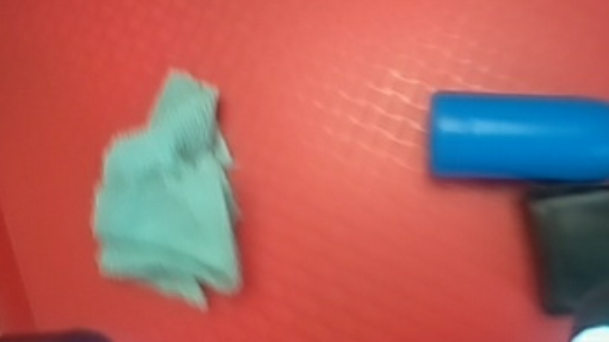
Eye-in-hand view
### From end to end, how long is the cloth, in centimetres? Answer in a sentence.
I'd guess 8.6 centimetres.

